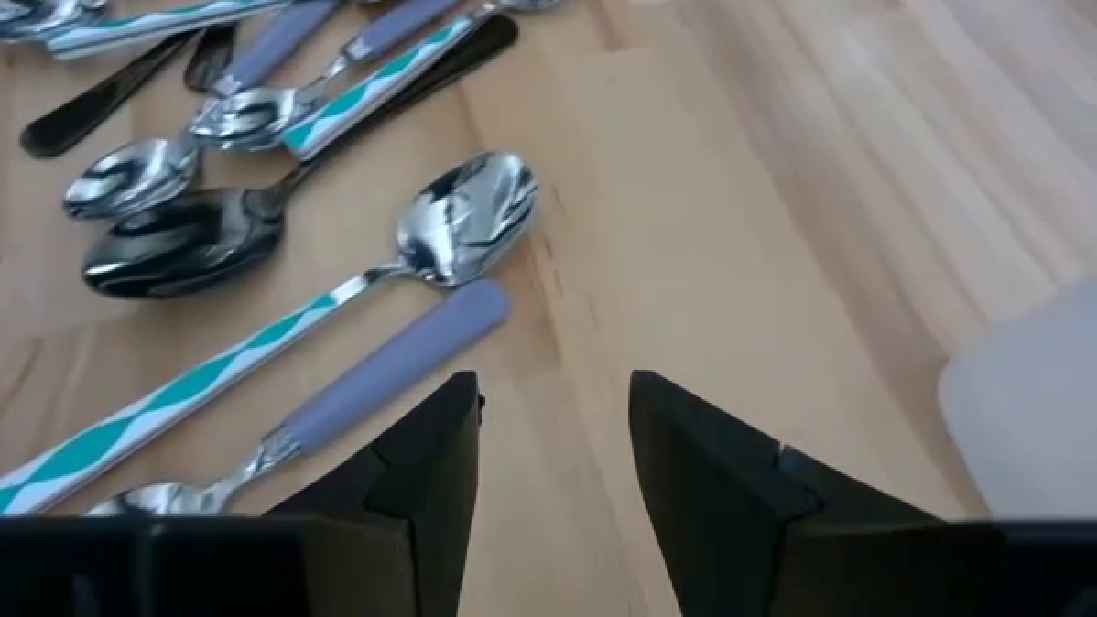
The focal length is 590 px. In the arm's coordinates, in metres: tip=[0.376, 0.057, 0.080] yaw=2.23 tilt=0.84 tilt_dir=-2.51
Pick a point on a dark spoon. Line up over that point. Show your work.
Dark spoon: pixel (195, 240)
Where the gripper would land: (529, 481)
Offset right in the picture: about -0.114 m
Offset up in the picture: about 0.075 m
Picture right, in the arm's axes = (cos(yaw), sin(yaw)) = (cos(2.23), sin(2.23)) = (-0.612, 0.790)
Picture up, in the arm's axes = (-sin(yaw), cos(yaw)) = (-0.790, -0.612)
Move = offset right * picture right + offset up * picture up = -0.114 * (-0.612, 0.790) + 0.075 * (-0.790, -0.612) = (0.011, -0.136) m
Target = tip + move = (0.376, 0.057) + (0.011, -0.136) = (0.387, -0.079) m
Distance to move = sqrt(0.011^2 + (-0.136)^2) = 0.136 m
Lined up before the move (within 0.02 m)? 0.136 >= 0.02, so no
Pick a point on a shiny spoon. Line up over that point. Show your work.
Shiny spoon: pixel (44, 11)
Where the gripper would land: (529, 481)
Offset right in the picture: about -0.206 m
Offset up in the picture: about 0.188 m
Picture right, in the arm's axes = (cos(yaw), sin(yaw)) = (cos(2.23), sin(2.23)) = (-0.612, 0.790)
Picture up, in the arm's axes = (-sin(yaw), cos(yaw)) = (-0.790, -0.612)
Move = offset right * picture right + offset up * picture up = -0.206 * (-0.612, 0.790) + 0.188 * (-0.790, -0.612) = (-0.022, -0.278) m
Target = tip + move = (0.376, 0.057) + (-0.022, -0.278) = (0.354, -0.221) m
Distance to move = sqrt((-0.022)^2 + (-0.278)^2) = 0.279 m
Lined up before the move (within 0.02 m)? 0.279 >= 0.02, so no
